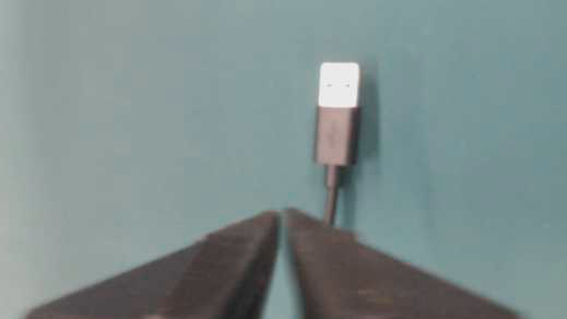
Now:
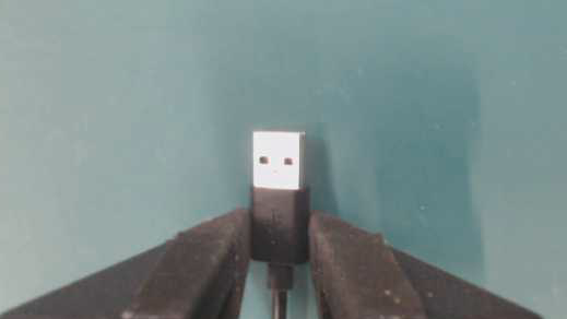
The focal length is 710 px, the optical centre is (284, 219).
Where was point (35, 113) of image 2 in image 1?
[164, 42]
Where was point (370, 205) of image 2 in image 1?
[407, 132]
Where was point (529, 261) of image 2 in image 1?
[522, 184]
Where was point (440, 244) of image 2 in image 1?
[457, 166]
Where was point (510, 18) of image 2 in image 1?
[522, 4]
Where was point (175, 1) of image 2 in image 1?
out of view
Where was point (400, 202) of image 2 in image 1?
[430, 132]
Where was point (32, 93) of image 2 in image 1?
[164, 27]
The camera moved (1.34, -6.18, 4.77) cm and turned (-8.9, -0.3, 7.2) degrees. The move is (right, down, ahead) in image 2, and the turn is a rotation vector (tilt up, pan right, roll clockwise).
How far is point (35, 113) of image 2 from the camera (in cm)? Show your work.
Same point in image 1: (164, 42)
Lens distortion: small
Without the rotation = (164, 42) rotated by (8.9, 0.3, -7.2) degrees = (132, -63)
Disparity in y = -63 − 113 = -176 px
Pixels from centre = -63 − 219 = -282 px
Depth = (focal length × move down − pixels from centre × move ahead) / disparity = (710 × (-6.18) − (-282) × 4.77) / (-176) = (-4387.8 − (-1345.14)) / (-176) = -3042.66 / (-176) = 17.3 cm
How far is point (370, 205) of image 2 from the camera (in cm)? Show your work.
Same point in image 1: (407, 132)
Lens distortion: small
Without the rotation = (407, 132) rotated by (8.9, 0.3, -7.2) degrees = (396, 1)
Disparity in y = 1 − 205 = -204 px
Pixels from centre = 1 − 219 = -218 px
Depth = (focal length × move down − pixels from centre × move ahead) / disparity = (710 × (-6.18) − (-218) × 4.77) / (-204) = (-4387.8 − (-1039.86)) / (-204) = -3347.94 / (-204) = 16.4 cm
